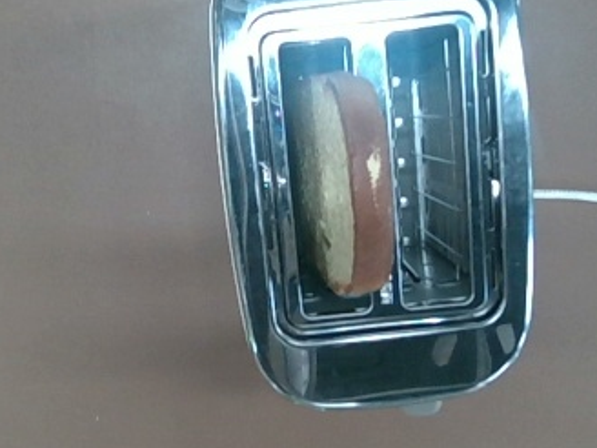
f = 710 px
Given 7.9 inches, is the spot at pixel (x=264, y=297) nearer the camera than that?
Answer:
no
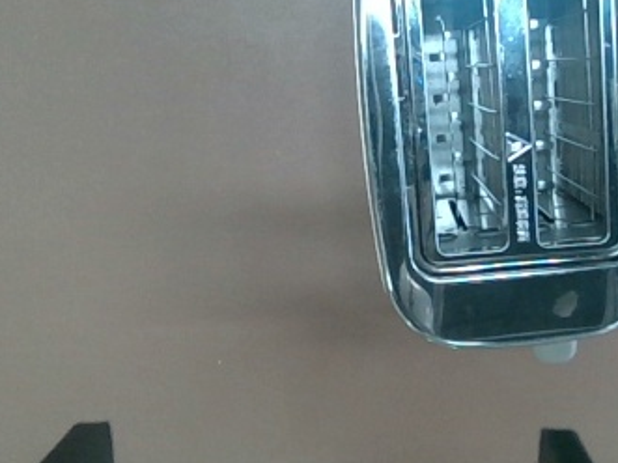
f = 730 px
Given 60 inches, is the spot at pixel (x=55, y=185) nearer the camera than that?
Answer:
yes
